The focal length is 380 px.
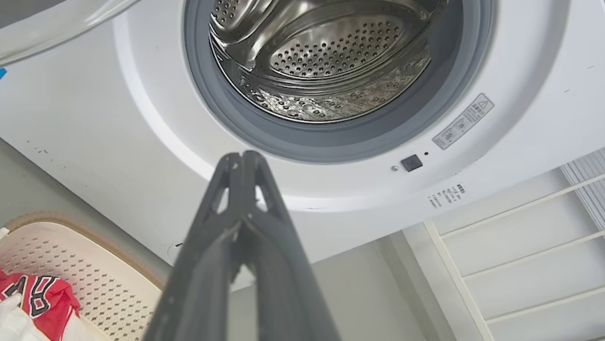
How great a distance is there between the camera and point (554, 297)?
63.39 inches

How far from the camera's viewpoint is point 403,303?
1738 mm

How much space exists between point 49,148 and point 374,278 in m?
1.328

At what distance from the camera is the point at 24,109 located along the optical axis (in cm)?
47.1

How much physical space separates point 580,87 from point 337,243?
37.3 cm

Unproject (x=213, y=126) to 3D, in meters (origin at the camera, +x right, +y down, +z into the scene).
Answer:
(-0.122, -0.060, 0.503)

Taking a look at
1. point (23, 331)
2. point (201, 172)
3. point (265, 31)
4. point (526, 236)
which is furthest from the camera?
point (526, 236)

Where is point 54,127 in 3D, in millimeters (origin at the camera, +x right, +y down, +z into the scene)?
(-350, -60, 489)

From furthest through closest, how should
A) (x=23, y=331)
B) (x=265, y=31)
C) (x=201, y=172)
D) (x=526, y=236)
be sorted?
(x=526, y=236) → (x=265, y=31) → (x=201, y=172) → (x=23, y=331)

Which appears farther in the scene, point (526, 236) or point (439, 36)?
point (526, 236)

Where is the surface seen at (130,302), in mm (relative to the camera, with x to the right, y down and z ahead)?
(-240, 184, 513)

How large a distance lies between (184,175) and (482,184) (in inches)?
16.01

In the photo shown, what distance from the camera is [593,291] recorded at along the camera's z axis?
1.505 m

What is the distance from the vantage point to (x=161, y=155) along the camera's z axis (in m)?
0.514

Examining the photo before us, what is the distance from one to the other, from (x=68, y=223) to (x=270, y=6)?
0.568 meters

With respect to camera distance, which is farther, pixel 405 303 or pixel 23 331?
pixel 405 303

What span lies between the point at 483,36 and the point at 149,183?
47.5 cm

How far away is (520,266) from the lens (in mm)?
1693

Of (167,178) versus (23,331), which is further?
(167,178)

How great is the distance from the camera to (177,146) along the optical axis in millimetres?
512

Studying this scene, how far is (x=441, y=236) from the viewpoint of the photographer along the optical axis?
190.5 cm

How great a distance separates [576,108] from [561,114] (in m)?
0.016

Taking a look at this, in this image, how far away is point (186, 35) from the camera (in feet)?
1.389
